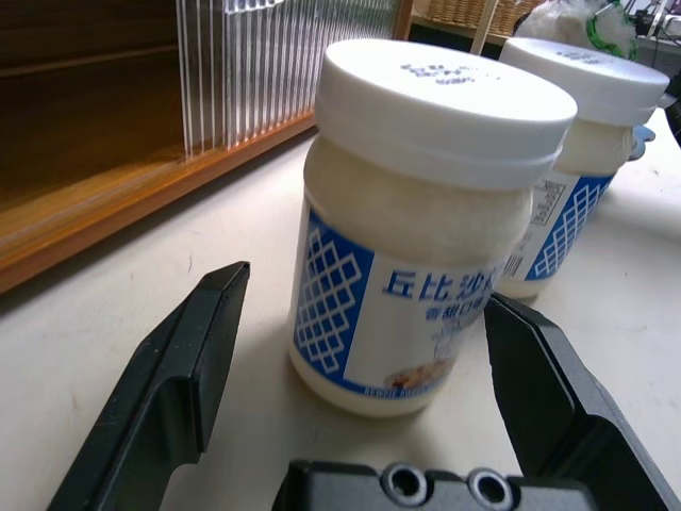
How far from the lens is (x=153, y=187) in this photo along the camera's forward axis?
185mm

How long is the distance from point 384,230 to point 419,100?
2.7 centimetres

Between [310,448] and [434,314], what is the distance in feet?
0.178

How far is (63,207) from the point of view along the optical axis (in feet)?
0.546

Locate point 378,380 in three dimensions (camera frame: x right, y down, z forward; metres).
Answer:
(0.010, 0.033, 0.113)

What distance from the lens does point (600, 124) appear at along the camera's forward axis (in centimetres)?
14.1

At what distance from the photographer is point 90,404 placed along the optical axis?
122 millimetres

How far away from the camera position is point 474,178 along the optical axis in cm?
7.9

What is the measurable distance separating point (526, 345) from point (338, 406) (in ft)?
0.199

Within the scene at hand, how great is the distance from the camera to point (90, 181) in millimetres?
185

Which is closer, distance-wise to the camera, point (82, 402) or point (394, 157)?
point (394, 157)

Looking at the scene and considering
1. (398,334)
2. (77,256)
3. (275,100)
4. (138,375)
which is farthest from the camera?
(275,100)

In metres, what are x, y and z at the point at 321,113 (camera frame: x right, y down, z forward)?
(-0.004, -0.031, 0.089)

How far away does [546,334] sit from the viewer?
0.278 ft

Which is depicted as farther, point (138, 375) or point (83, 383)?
point (83, 383)

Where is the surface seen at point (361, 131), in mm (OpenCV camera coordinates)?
(4, -24, 81)

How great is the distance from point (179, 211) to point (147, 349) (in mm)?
148

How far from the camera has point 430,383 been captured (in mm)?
119

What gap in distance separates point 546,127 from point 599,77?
8.1cm

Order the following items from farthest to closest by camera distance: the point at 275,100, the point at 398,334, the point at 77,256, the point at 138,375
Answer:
1. the point at 275,100
2. the point at 77,256
3. the point at 398,334
4. the point at 138,375

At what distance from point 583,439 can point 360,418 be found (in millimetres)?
69

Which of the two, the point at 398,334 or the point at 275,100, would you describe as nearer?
the point at 398,334

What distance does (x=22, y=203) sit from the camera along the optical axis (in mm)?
164
